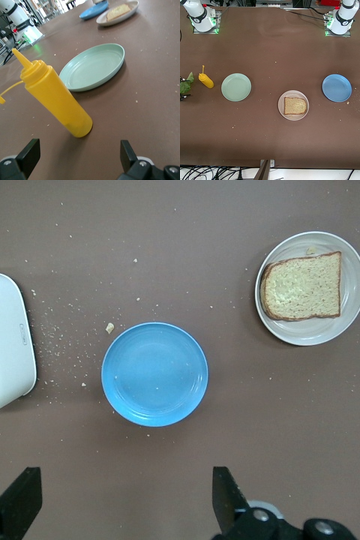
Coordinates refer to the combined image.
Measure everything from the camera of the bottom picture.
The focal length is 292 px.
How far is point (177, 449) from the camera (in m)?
0.588
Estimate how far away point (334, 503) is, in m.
0.605
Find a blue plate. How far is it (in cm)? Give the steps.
Pixel: (155, 374)
Edge pixels: (101, 375), (208, 375)
Span in the image = 208 - 101 = 107 px
Real span: about 19.8 cm
Depth = focal length * real span / span in the image = 292 * 19.8 / 107 = 54.0 cm
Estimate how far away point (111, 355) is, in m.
0.540
